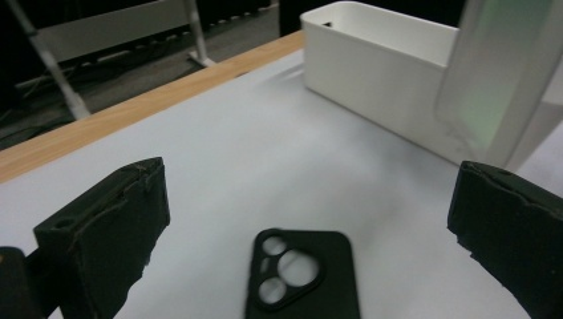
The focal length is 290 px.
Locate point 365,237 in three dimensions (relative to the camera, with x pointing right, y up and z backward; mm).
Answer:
(70, -64, -240)

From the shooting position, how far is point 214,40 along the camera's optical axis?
83.23 inches

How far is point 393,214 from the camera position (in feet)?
0.84

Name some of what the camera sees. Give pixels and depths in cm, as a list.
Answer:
- black phone case [302, 279]: 20.8 cm

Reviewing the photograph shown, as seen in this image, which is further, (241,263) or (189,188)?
(189,188)

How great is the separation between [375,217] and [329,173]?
0.06 meters

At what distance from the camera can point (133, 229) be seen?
2.80 inches

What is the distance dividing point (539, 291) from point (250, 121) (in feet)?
1.04

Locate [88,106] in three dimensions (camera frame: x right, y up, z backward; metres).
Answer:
(-1.031, 0.283, -1.526)

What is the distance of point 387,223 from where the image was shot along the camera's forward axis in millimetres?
249

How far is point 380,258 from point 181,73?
5.906 ft

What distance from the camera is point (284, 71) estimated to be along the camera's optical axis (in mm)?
448

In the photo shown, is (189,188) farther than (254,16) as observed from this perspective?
No

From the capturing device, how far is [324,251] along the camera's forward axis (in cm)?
22.0

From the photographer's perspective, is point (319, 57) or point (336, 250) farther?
point (319, 57)

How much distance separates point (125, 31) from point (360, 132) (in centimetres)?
161.5

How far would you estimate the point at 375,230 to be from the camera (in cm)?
24.5

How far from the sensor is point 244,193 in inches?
10.87
